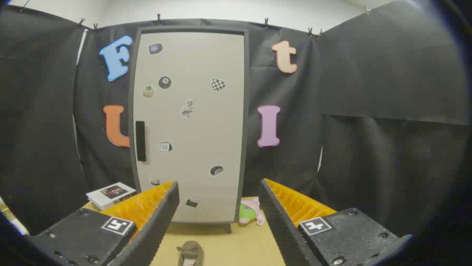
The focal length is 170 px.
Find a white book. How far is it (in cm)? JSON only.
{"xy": [111, 194], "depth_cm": 73.7}
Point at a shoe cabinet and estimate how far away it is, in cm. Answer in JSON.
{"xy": [189, 125], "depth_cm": 54.8}
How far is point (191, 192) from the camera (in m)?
0.578
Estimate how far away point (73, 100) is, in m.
0.956
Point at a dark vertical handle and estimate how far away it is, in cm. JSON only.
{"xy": [141, 140], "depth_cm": 52.5}
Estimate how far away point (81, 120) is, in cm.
99.0
